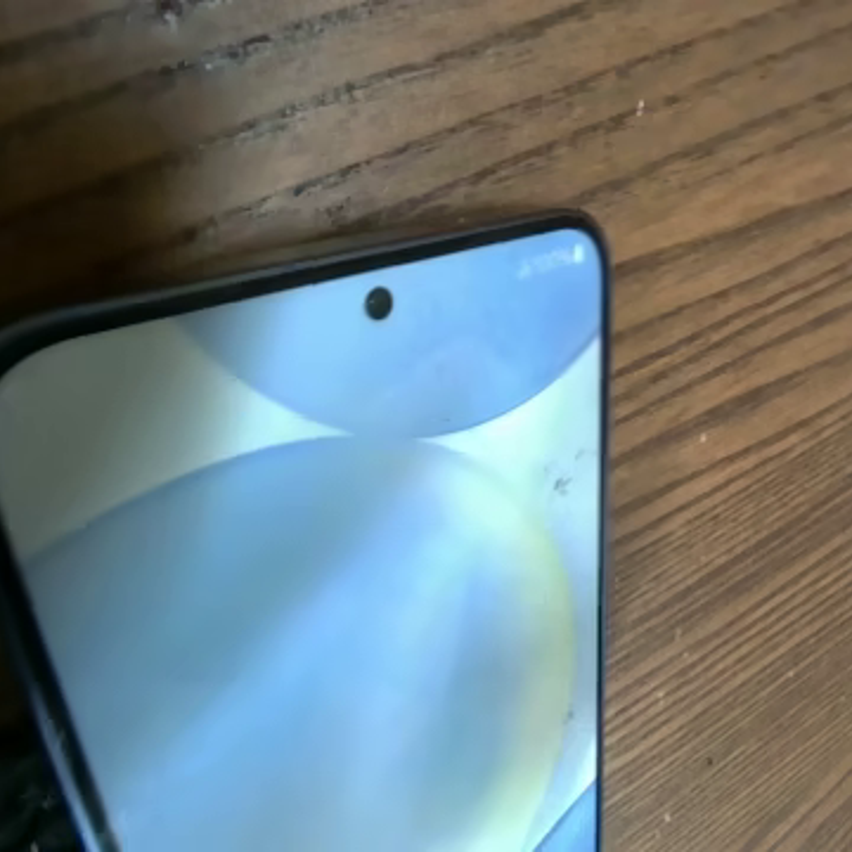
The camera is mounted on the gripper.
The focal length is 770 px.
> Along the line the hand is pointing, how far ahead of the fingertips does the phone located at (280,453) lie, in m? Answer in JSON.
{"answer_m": 0.006}
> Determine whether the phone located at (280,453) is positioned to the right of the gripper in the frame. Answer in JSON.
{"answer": false}
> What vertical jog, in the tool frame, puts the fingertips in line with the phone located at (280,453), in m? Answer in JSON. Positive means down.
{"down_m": -0.031}
